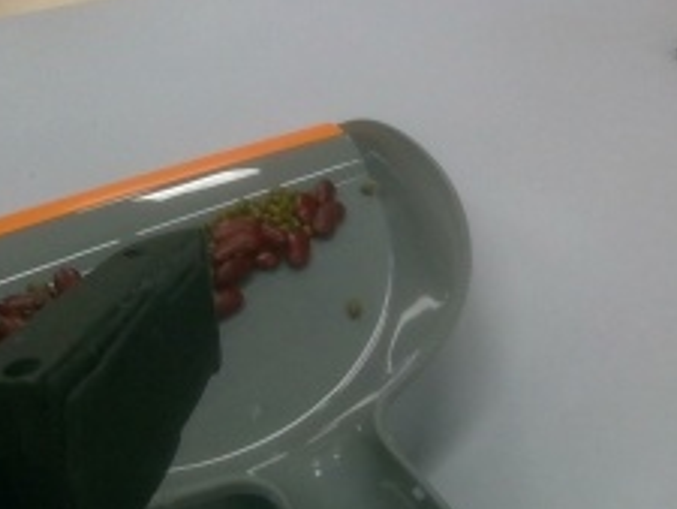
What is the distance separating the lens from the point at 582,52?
343 millimetres

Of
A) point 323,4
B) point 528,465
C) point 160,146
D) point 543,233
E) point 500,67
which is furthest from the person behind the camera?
point 323,4

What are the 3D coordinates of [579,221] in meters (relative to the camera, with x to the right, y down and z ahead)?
(0.094, -0.013, 0.244)

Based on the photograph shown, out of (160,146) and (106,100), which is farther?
(106,100)

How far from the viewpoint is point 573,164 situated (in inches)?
10.59

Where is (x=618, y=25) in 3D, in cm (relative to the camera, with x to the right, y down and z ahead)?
(17.0, -13.9, 37.0)

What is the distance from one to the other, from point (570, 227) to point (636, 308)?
0.043m

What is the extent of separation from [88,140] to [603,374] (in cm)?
21.8

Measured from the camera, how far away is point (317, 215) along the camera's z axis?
0.782 feet

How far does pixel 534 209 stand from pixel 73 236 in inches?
6.48

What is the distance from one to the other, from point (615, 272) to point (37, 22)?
1.021 feet

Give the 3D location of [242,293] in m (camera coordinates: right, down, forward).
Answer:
(-0.029, 0.012, 0.214)

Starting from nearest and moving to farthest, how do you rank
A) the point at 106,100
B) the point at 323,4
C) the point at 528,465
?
the point at 528,465
the point at 106,100
the point at 323,4

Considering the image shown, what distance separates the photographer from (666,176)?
26.3cm

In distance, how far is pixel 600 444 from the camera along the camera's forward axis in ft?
0.580

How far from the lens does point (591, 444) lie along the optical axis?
177 mm

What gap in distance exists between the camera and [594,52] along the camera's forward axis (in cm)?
34.3

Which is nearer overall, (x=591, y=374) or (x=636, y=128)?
(x=591, y=374)

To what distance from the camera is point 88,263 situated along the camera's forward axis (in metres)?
0.224

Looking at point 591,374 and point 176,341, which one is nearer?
point 176,341

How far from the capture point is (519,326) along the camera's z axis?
20.7 centimetres

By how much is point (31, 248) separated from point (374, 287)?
0.111 meters

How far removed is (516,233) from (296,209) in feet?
0.267
